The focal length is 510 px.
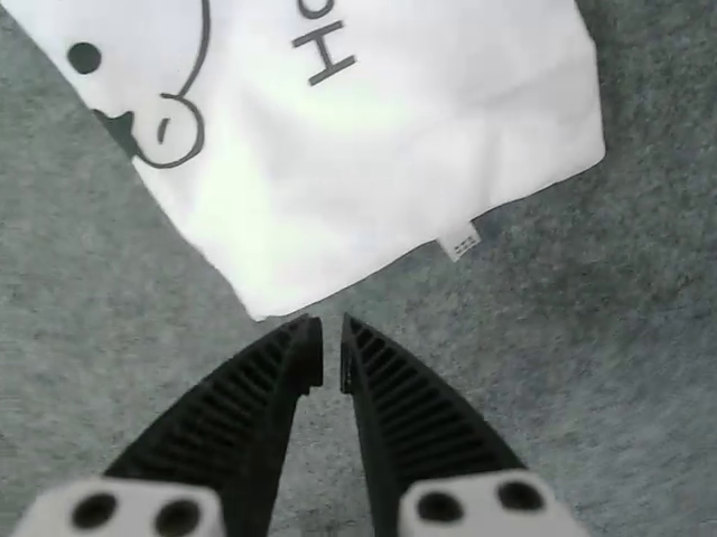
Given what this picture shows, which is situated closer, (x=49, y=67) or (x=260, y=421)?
(x=260, y=421)

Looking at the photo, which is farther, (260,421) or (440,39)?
(440,39)

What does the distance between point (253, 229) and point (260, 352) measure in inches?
3.65

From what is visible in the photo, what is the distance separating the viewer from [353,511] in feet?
0.90

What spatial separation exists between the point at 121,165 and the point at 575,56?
176mm

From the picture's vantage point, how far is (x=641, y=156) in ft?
0.65

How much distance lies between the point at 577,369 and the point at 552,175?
98mm

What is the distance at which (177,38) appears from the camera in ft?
0.58

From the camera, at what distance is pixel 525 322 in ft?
0.74

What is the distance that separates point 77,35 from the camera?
0.559 feet

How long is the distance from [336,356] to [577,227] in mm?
119

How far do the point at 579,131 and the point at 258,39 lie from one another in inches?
4.66

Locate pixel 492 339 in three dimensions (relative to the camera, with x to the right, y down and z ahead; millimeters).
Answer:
(64, 35, 231)

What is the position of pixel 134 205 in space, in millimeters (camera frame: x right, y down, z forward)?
(-91, -24, 214)

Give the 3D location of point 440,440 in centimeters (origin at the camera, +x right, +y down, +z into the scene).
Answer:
(1.6, 3.1, 9.0)

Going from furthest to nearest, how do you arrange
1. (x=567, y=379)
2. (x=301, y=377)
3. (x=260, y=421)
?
(x=567, y=379)
(x=301, y=377)
(x=260, y=421)

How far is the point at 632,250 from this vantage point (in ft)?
0.70

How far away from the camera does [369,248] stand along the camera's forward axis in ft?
0.63

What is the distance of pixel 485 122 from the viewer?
0.18 meters

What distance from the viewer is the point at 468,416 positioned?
0.10 metres

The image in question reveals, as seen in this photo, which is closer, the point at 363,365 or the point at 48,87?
the point at 363,365

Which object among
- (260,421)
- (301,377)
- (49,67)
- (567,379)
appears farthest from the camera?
(567,379)

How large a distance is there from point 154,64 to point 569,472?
0.26 m
